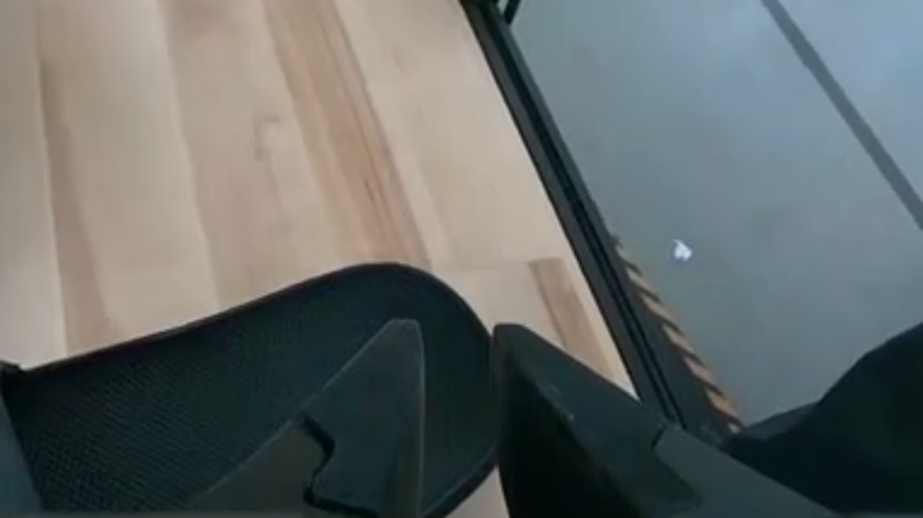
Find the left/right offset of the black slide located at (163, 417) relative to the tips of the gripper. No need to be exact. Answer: 0.07 m to the left
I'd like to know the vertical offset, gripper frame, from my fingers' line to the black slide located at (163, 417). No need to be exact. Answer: 0.06 m down
